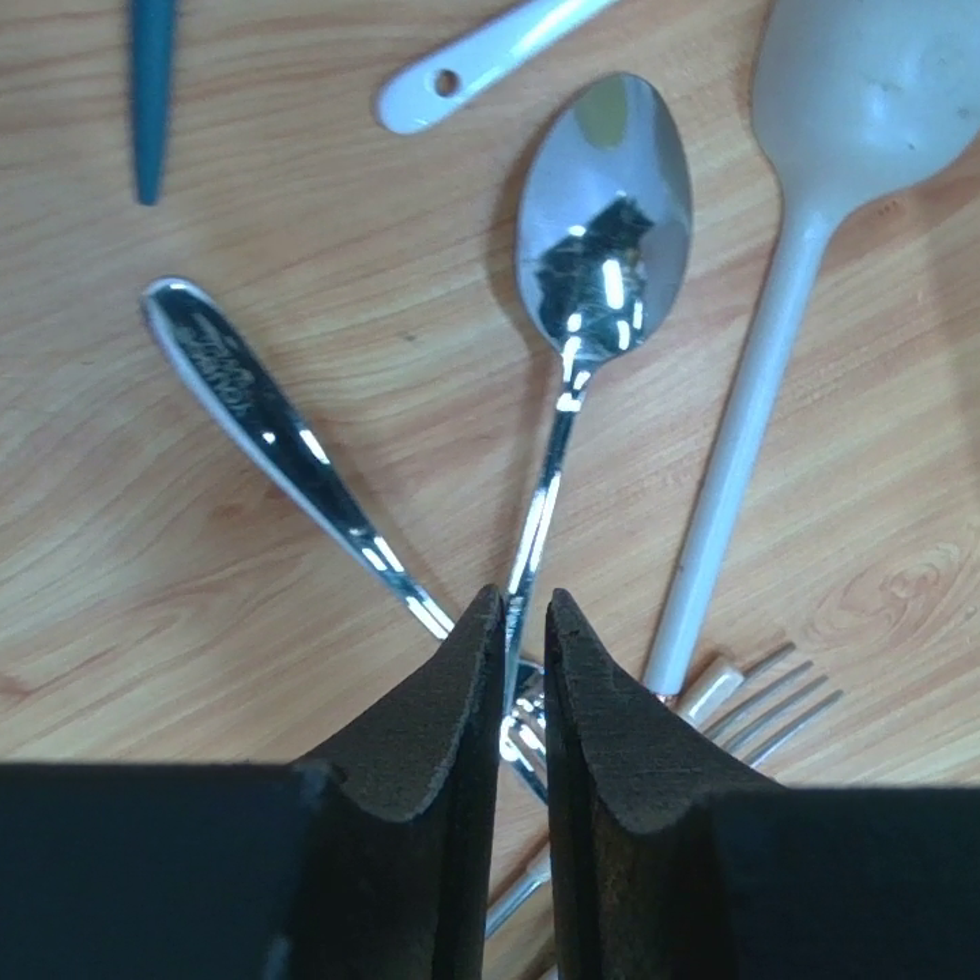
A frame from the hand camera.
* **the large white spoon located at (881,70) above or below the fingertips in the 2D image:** above
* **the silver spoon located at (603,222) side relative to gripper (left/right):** right
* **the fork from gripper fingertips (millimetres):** 102
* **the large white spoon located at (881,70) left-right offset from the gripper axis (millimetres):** right 63
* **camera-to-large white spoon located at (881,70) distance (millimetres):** 156
